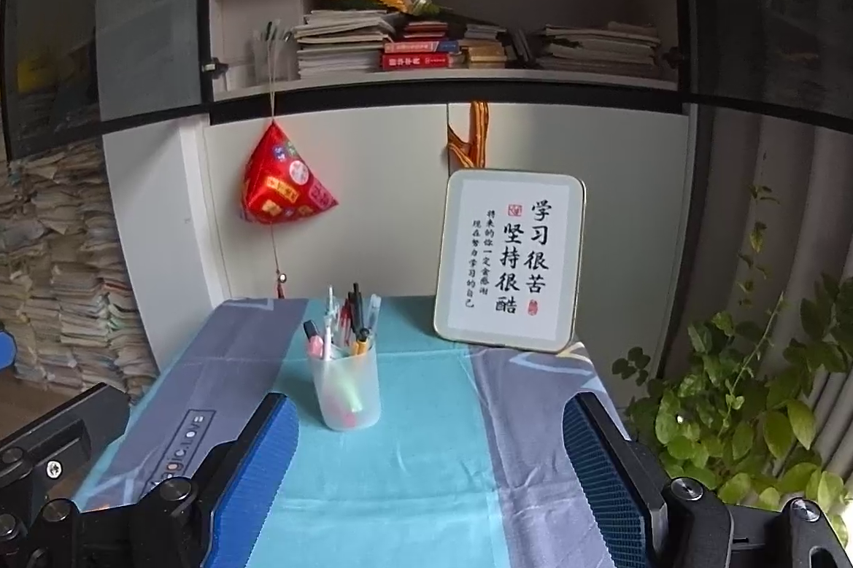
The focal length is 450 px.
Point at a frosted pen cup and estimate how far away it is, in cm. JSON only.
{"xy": [345, 385], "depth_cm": 43.8}
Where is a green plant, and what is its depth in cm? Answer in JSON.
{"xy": [726, 424], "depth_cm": 55.1}
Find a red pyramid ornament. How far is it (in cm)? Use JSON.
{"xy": [280, 187], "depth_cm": 77.2}
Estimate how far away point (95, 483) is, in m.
0.346
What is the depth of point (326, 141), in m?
0.856
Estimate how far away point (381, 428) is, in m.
0.466
